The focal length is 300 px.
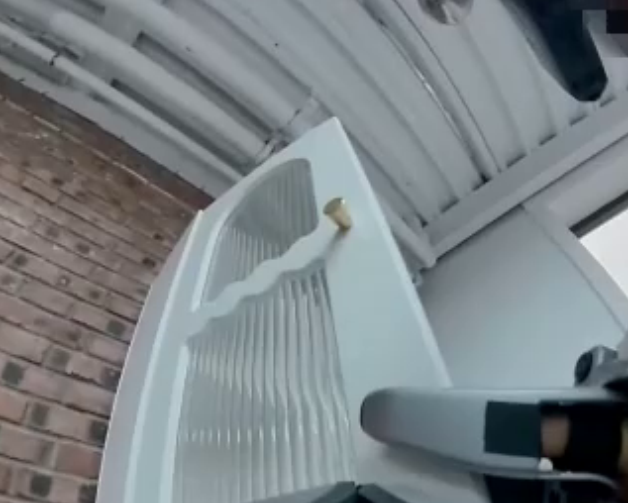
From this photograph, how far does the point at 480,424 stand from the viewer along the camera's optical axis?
8.2cm

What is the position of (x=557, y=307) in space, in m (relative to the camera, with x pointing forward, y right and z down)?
(1.090, 1.105, 0.191)

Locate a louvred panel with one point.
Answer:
(250, 373)

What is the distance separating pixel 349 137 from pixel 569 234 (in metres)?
1.212

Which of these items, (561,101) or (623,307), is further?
(561,101)

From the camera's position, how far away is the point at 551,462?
0.065m

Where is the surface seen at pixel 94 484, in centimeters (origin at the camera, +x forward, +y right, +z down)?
(36.1, -40.5, 36.3)

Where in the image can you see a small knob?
(339, 208)

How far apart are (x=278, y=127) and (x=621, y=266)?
1.854 meters

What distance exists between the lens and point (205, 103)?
1042 millimetres

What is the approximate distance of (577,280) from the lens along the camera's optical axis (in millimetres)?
1088

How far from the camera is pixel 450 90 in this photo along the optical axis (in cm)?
138.3

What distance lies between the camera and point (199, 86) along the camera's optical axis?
3.502 ft

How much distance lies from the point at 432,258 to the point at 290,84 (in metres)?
1.082

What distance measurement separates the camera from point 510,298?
1.302 meters

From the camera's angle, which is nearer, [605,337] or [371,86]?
[605,337]

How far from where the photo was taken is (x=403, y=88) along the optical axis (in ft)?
4.627

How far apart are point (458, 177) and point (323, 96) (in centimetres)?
88.0
